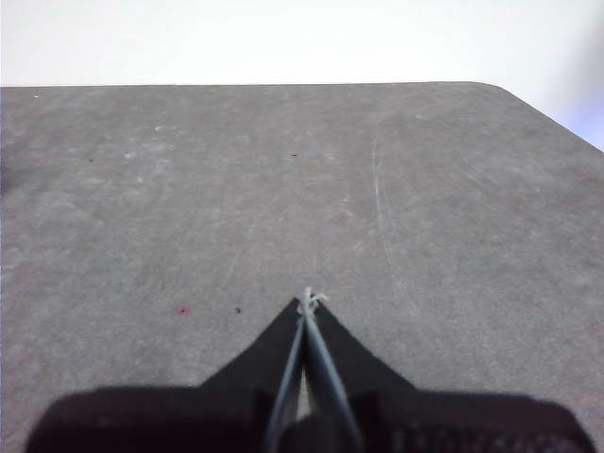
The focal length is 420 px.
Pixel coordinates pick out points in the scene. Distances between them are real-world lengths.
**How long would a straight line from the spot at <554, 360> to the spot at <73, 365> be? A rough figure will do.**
289mm

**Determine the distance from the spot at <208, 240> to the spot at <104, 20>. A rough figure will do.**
482mm

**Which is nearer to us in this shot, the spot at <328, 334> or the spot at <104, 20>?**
the spot at <328, 334>

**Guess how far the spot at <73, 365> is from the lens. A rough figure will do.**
249mm

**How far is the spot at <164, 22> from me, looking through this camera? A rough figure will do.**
648mm

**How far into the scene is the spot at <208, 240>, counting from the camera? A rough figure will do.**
355mm

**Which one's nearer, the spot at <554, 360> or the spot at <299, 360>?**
the spot at <299, 360>

